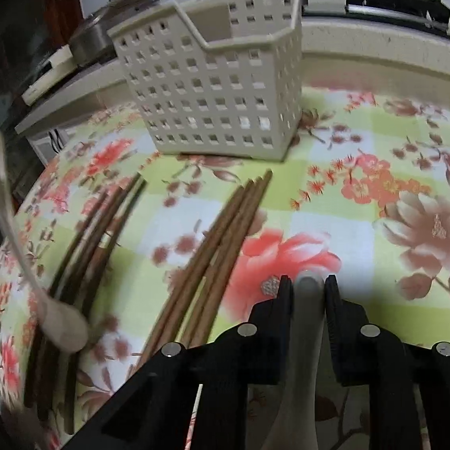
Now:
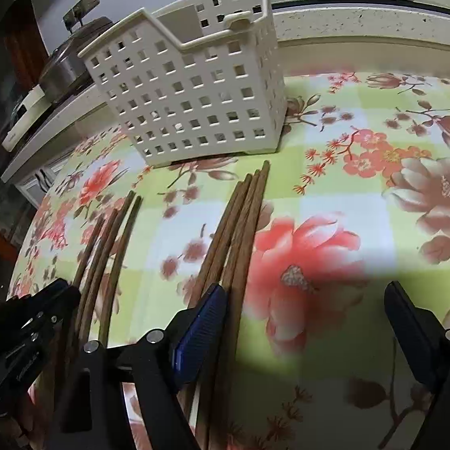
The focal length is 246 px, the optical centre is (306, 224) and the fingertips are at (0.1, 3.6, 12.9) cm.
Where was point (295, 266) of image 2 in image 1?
[276, 277]
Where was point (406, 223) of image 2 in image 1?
[389, 255]
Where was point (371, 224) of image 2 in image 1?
[355, 250]
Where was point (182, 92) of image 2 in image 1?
[199, 89]
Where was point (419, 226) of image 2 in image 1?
[401, 260]
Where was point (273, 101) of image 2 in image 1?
[285, 113]
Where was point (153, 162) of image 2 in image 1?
[163, 148]
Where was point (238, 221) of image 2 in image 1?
[231, 224]
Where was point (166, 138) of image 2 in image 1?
[178, 128]
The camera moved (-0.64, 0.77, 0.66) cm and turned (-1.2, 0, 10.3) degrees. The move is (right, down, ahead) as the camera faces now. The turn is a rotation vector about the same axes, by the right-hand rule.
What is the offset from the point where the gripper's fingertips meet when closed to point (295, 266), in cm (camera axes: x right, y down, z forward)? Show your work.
Match in image 1: (276, 277)
Lens distortion: too large to triangulate
Depth: about 14.0 cm
Right of the camera = (x - centre x) * depth / focal length = (295 - 306) * 14.0 / 246 = -0.6 cm
Down from the camera = (y - centre y) * depth / focal length = (266 - 224) * 14.0 / 246 = 2.4 cm
Offset = (right, down, depth) - fingertips = (-0.6, 2.4, 14.0) - (0.1, 3.6, 12.9) = (-0.7, -1.2, 1.1) cm
Between the fingers? maybe
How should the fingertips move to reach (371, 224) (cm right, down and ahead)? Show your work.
Match in image 1: (355, 250)
Lens distortion: small
Without the rotation = (355, 250) rotated by (1.2, 0, -10.3) degrees = (358, 236)
Parallax in x = 358 - 371 = -13 px
Pixels from centre = 358 - 306 = 52 px
Depth = (focal length * move right - pixels from centre * move ahead) / parallax = (246 * (-0.64) - 52 * 0.66) / (-13) = (-157.44 - 34.32) / (-13) = -191.76 / (-13) = 14.8 cm
Right of the camera = (x - centre x) * depth / focal length = (371 - 306) * 14.8 / 246 = 3.9 cm
Down from the camera = (y - centre y) * depth / focal length = (224 - 224) * 14.8 / 246 = 0.0 cm
Offset = (right, down, depth) - fingertips = (3.9, 0.0, 14.8) - (0.1, 3.6, 12.9) = (3.8, -3.6, 1.9) cm
Between the fingers? no
